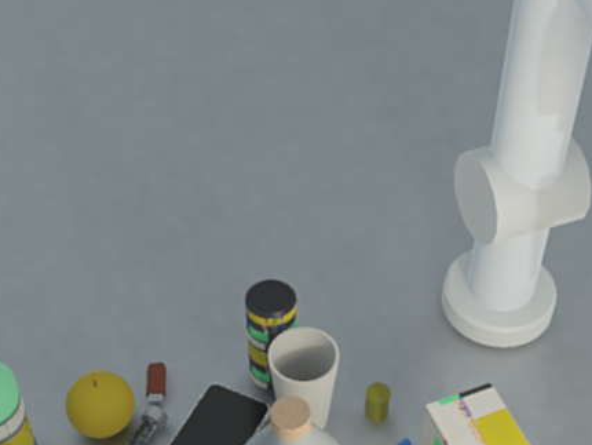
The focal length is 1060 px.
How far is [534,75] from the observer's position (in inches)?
38.35

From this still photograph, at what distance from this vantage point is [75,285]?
4.234 ft

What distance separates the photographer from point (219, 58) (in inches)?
62.76

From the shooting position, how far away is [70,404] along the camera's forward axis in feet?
3.640

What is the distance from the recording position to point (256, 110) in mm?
1512

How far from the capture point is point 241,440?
1.128 m

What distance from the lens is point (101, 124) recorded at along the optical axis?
1492 millimetres

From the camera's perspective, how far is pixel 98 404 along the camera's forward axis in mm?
1100

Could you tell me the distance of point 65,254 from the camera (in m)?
1.326
